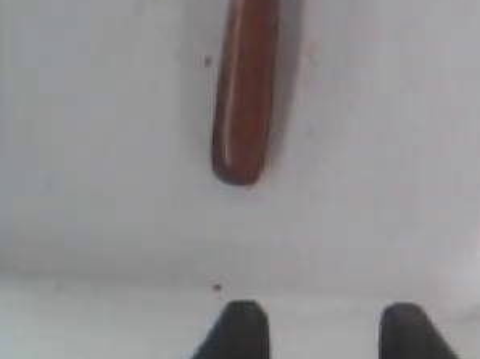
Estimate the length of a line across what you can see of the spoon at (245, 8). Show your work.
True size ≈ 1.3 cm
Edges: (229, 7), (277, 12)
Apparent size = √((277 − 229)² + (12 − 7)²) = 48 px
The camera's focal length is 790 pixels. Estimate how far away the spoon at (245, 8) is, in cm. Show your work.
Distance = focal length × true size / apparent size = 790 × 1.3 / 48 = 21.4 cm
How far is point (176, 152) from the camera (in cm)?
22.8
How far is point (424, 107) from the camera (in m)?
0.228
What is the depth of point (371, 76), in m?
0.224
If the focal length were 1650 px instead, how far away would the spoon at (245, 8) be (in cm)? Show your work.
Distance = focal length × true size / apparent size = 1650 × 1.3 / 48 = 44.7 cm
